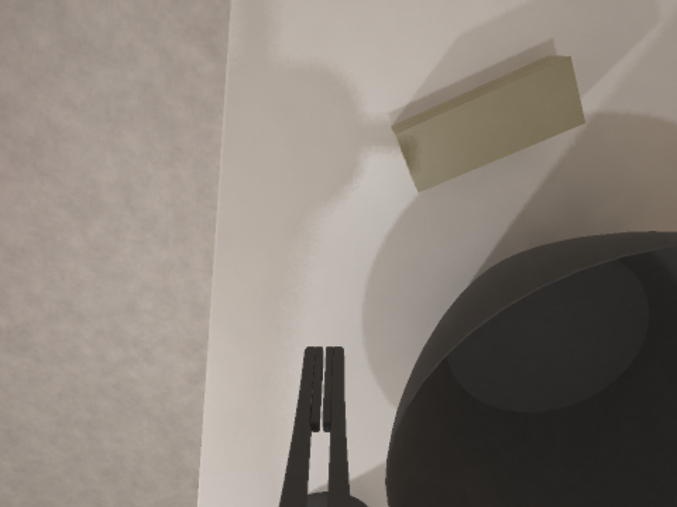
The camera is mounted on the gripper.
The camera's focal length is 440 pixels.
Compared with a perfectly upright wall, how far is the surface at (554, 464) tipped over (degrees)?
28
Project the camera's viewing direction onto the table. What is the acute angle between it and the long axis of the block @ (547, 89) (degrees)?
63
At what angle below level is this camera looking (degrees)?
66
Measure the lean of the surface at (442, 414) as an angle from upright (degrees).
28
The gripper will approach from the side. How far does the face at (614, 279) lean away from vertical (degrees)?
90
